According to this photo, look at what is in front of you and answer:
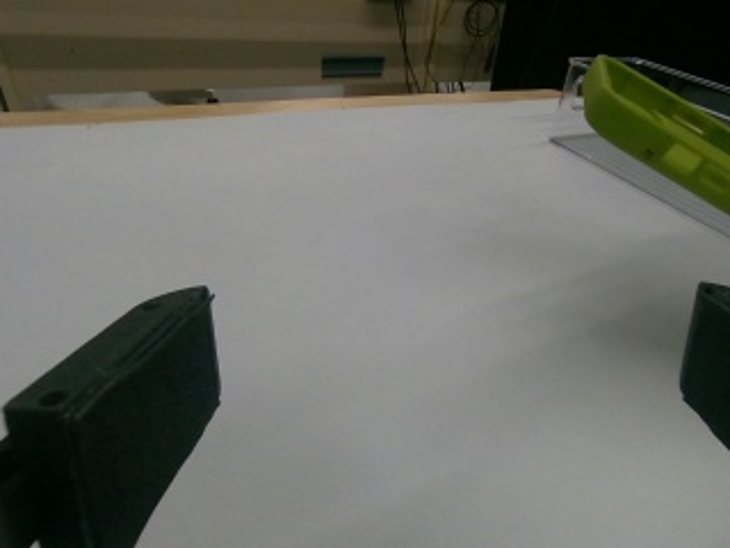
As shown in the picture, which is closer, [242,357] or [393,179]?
[242,357]

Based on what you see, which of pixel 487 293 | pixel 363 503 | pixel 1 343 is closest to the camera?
pixel 363 503

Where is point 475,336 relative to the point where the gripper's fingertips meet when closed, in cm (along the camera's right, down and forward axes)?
(3.3, 2.1, 11.0)

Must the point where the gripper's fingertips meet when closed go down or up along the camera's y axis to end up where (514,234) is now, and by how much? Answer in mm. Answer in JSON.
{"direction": "up", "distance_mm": 33}

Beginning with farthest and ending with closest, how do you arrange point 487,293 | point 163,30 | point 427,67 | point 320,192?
point 427,67 > point 163,30 > point 320,192 > point 487,293

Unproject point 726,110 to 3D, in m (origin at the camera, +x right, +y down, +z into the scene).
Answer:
(0.296, -0.134, 0.383)

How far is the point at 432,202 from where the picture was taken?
12.99 inches

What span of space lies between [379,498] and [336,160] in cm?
26.6

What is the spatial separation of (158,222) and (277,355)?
12.4 centimetres

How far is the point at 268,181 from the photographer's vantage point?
1.096 feet

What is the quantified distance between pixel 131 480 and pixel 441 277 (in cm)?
20.7

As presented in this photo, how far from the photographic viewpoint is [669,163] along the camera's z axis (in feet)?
0.534

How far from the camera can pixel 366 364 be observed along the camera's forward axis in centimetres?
20.5

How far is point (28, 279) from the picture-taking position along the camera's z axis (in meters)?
0.232

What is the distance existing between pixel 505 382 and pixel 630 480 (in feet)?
0.185

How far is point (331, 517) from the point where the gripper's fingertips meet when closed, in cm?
8.2

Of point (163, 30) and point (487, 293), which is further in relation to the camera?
point (163, 30)

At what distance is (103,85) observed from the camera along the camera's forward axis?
1307mm

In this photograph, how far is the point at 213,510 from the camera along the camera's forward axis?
0.496ft

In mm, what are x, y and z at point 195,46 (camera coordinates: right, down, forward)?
(-450, -604, 1344)

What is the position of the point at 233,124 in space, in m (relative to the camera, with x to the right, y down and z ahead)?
(-0.106, -0.122, 0.411)

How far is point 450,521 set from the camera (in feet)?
0.500

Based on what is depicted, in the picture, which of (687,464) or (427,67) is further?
(427,67)

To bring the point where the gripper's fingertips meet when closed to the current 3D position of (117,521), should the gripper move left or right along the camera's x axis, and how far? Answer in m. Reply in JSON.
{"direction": "left", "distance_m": 0.049}

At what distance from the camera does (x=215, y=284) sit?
0.241 m

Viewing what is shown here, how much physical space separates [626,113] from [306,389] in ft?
0.497

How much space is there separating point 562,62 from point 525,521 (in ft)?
5.018
